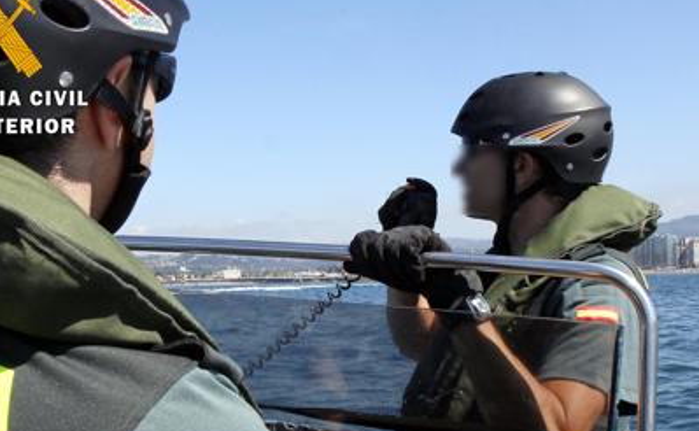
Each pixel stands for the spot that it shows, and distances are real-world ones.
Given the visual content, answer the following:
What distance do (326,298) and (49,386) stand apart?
6.32 ft

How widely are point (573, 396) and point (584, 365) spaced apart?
91 mm

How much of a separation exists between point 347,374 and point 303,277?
0.40 metres

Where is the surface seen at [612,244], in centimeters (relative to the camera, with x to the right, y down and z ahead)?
(97, 11, 343)

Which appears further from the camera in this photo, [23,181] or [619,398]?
[619,398]

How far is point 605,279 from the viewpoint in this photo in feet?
7.53

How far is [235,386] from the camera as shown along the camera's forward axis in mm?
1194

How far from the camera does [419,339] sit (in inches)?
107

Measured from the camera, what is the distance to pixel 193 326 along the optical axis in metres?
1.16

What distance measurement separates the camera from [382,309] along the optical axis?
2793mm

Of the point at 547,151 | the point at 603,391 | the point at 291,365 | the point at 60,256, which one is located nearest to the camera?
the point at 60,256

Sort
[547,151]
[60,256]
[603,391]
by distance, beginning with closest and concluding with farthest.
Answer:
[60,256]
[603,391]
[547,151]

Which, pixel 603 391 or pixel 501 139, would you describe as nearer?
pixel 603 391

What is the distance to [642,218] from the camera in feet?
11.4

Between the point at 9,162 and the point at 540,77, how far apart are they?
3.12 meters

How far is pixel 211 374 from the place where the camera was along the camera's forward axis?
114 centimetres

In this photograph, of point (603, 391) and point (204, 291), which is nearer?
point (603, 391)

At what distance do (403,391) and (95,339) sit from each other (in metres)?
1.76

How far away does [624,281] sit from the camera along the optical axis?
2.28 m

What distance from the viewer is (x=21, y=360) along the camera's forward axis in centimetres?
107

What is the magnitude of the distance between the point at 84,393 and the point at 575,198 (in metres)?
2.98

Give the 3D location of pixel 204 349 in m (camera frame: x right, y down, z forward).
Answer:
(-0.18, 0.16, 1.15)

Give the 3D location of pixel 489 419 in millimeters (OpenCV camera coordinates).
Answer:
(395, 575, 2604)
